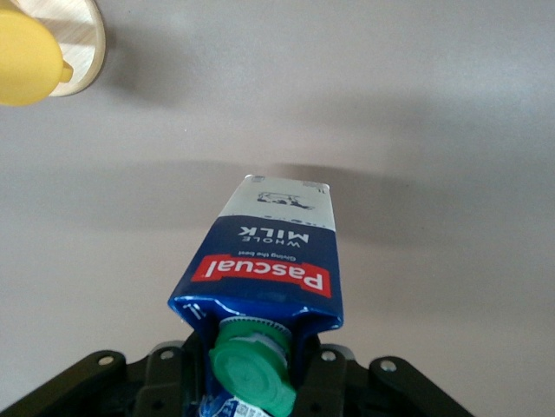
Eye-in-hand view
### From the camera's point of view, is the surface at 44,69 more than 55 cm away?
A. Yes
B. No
B. No

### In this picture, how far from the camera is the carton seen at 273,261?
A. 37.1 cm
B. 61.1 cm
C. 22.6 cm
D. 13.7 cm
D. 13.7 cm

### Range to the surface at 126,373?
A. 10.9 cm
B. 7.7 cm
A. 10.9 cm

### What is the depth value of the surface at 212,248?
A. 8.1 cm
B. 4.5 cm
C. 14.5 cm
C. 14.5 cm

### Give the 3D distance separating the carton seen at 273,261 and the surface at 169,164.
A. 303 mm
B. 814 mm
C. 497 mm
A. 303 mm

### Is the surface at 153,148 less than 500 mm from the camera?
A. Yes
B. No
A. Yes

